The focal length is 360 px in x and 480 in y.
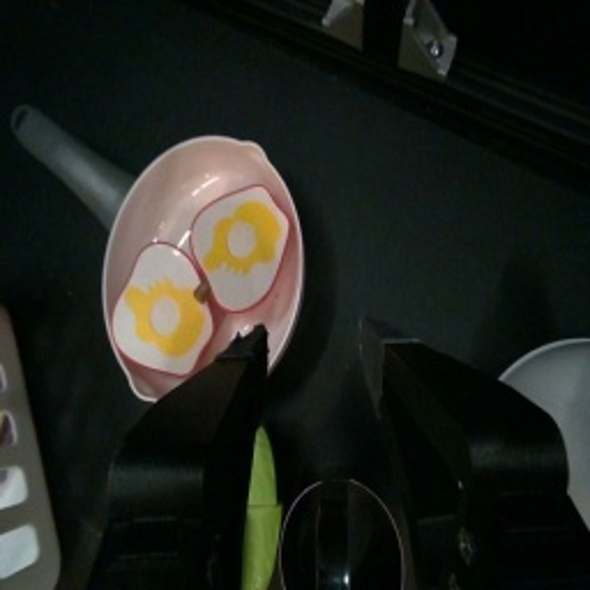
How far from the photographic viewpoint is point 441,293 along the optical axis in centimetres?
18.8

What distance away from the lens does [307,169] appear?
8.34 inches

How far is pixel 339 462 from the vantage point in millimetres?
184

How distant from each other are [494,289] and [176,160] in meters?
0.174

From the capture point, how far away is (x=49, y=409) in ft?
0.716

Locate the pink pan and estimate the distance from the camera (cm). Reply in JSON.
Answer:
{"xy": [197, 178], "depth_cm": 20.2}

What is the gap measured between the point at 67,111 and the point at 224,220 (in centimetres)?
15.4

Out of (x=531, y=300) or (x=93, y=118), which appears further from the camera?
(x=93, y=118)

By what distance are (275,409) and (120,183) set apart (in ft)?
0.445

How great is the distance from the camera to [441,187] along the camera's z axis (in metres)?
0.196

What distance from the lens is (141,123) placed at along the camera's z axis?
23.8 cm

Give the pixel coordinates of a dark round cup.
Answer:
[349,535]

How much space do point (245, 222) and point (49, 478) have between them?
0.164 metres

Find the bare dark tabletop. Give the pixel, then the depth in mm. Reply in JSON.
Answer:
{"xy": [439, 208], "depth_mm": 195}

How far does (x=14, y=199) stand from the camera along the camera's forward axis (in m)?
0.247

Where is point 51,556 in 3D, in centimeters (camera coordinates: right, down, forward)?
(-13.2, 10.7, 19.3)

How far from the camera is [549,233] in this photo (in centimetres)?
18.3

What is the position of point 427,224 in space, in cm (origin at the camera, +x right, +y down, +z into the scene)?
(7.0, -2.8, 19.5)

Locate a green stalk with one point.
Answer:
(261, 508)
